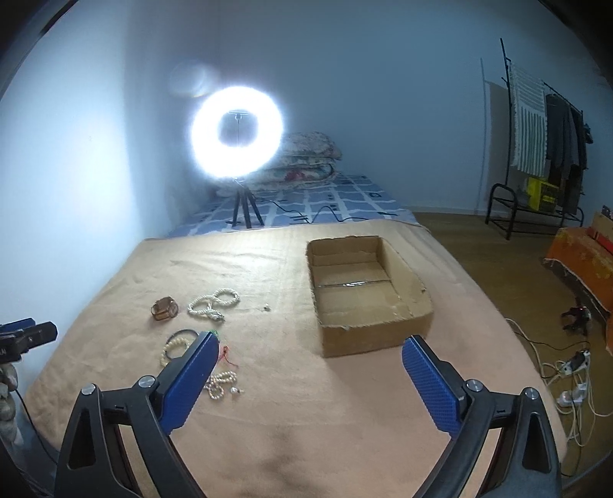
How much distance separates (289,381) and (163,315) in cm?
28.5

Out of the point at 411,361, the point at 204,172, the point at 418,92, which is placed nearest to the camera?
the point at 411,361

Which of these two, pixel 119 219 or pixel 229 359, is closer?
pixel 229 359

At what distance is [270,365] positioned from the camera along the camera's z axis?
315mm

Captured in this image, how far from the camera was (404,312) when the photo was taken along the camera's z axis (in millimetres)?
374

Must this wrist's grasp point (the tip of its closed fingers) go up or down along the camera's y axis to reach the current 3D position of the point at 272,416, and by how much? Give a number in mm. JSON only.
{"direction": "down", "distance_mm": 146}

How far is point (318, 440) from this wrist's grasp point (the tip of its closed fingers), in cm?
18.4

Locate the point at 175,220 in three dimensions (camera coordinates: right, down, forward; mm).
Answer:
(-599, -213, 944)

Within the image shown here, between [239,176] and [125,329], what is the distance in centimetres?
57.1

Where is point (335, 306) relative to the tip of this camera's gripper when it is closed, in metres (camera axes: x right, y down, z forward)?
(0.047, 0.032, 0.277)

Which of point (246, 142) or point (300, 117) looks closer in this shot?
point (246, 142)

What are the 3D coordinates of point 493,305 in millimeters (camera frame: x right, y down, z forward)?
(386, 81, 374)

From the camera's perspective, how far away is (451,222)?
1.639 metres

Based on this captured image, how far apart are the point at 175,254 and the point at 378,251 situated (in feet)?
1.894

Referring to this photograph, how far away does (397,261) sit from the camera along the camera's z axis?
436 mm

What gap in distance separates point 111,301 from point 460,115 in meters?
2.400

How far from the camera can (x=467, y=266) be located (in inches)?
43.35

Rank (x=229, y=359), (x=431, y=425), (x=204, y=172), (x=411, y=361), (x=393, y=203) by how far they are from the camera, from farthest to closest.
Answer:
(x=204, y=172) → (x=393, y=203) → (x=229, y=359) → (x=431, y=425) → (x=411, y=361)

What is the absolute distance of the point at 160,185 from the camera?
809 millimetres

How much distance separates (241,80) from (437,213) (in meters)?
1.916

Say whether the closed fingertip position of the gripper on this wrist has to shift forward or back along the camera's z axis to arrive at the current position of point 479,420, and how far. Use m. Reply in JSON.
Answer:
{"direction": "back", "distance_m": 0.084}

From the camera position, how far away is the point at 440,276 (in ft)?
1.540

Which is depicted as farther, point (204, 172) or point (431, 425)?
point (204, 172)

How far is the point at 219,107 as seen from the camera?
0.589 m

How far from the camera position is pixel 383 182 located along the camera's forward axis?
67.80 inches

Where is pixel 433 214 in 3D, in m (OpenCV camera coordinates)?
(1.075, -0.447, 1.789)

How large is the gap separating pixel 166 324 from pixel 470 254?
1529mm
